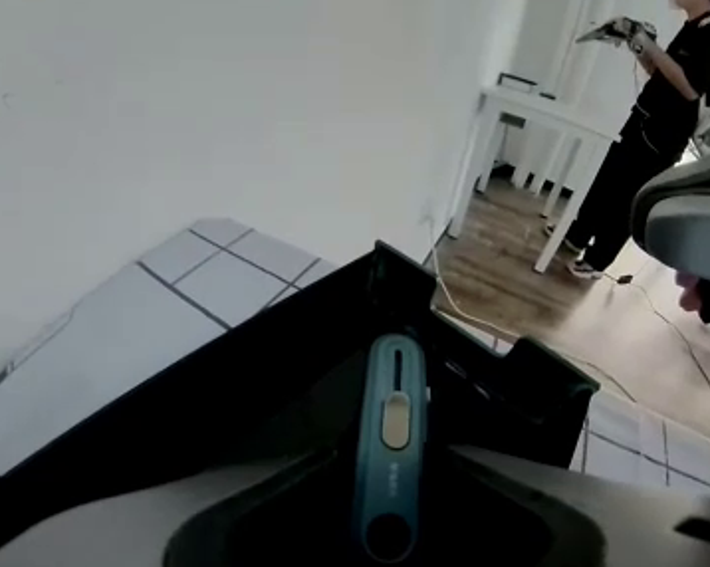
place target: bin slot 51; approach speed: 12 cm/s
(1) How far apart are the spot at pixel (510, 197) and the spot at pixel (393, 127) in real space, point to point, in inches? Digits only.
Solution: 69.3
(2) What's the depth of the open black box at (213, 393) in this frame, in inches? Digits only.
Solution: 4.4
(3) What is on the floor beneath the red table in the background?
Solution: The table is white; wood-look flooring is beneath it.
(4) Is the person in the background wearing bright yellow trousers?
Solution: No, the person's trousers are black.
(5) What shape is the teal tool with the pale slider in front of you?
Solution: Long and narrow with rounded ends
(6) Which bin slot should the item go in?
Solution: Bin slot 51
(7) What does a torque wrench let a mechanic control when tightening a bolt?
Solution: How much turning force is applied
(8) How far from the camera would you say the spot at pixel (591, 72) is, in inches? Digits only.
Solution: 58.8
